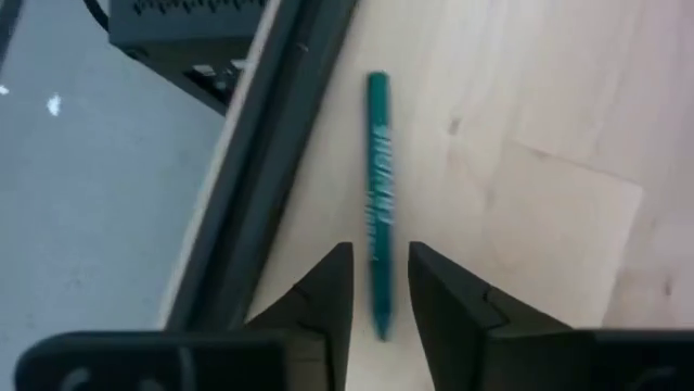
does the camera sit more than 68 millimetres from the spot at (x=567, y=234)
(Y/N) Y
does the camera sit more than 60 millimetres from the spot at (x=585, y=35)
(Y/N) Y
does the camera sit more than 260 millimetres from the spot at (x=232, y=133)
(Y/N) N
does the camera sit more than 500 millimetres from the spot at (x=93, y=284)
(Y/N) Y
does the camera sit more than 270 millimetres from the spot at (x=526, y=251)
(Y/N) N
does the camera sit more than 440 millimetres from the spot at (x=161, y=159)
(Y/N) Y
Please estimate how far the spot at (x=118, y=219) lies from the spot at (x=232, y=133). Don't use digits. nine hundred ninety-nine millimetres
